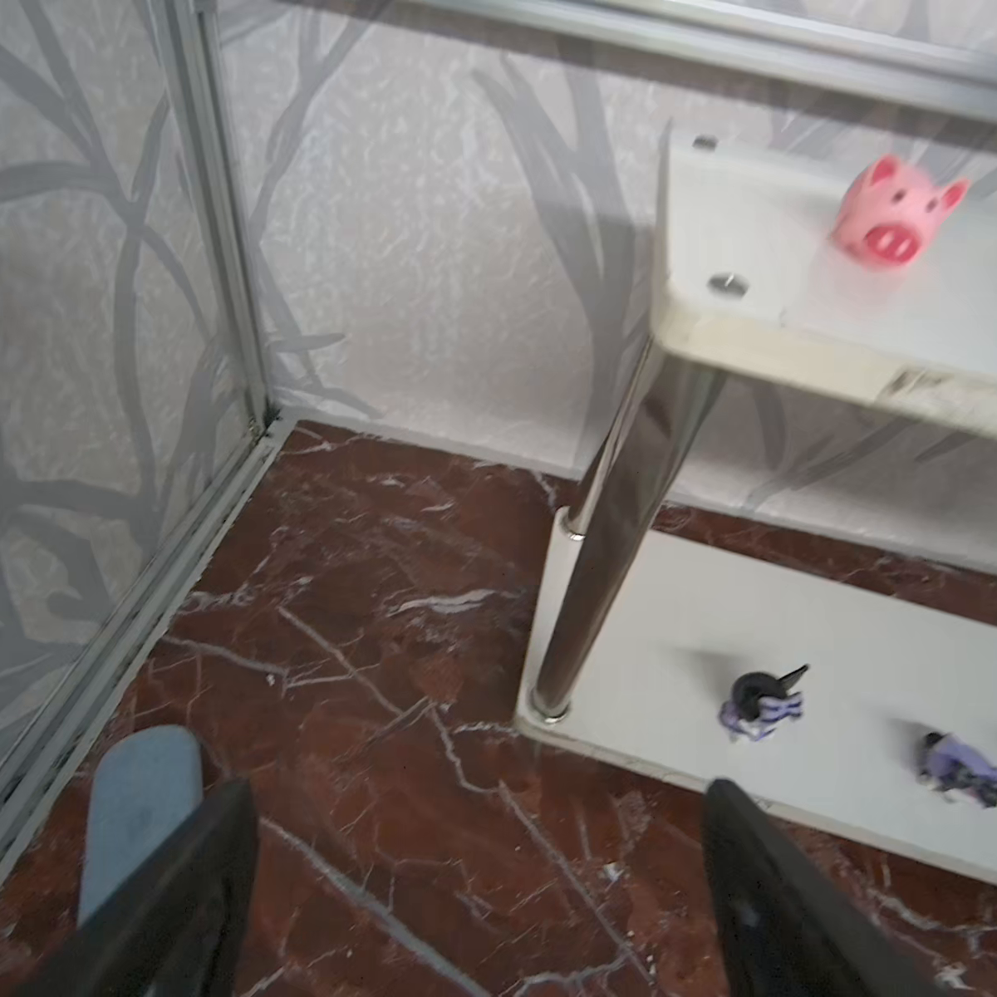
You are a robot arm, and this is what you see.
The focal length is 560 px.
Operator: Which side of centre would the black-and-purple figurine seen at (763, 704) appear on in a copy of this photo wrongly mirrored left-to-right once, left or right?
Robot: Left.
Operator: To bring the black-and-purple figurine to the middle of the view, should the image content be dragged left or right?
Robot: Left.
